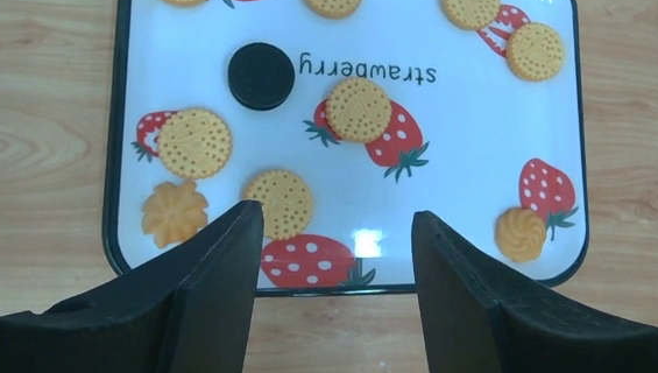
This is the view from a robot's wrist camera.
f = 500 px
As the crow flies, point (274, 129) to the white strawberry tray at pixel (461, 161) is 0.146 m.
As the crow flies, point (160, 134) to point (126, 167) is 0.030 m.
As the crow flies, point (132, 211) to point (542, 301) is 0.299 m.
As the crow flies, point (532, 255) to point (609, 307) is 0.090 m.
